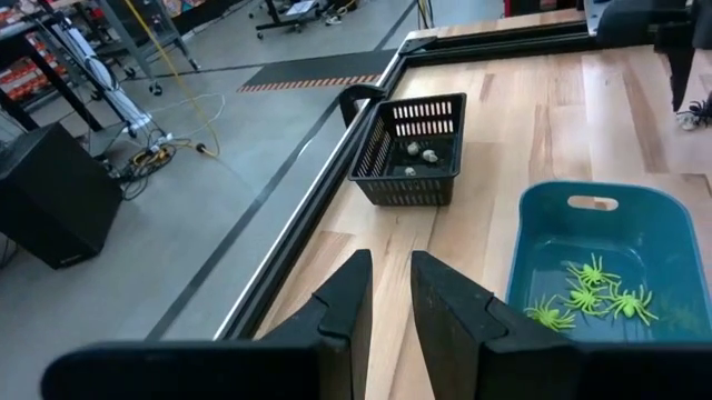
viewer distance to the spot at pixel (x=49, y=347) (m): 1.5
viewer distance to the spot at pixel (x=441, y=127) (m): 0.5
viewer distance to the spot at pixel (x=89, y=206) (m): 2.0
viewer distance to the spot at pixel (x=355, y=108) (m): 0.6
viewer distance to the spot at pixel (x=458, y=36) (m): 0.6
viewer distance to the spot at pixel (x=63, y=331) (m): 1.6
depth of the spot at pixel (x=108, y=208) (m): 2.1
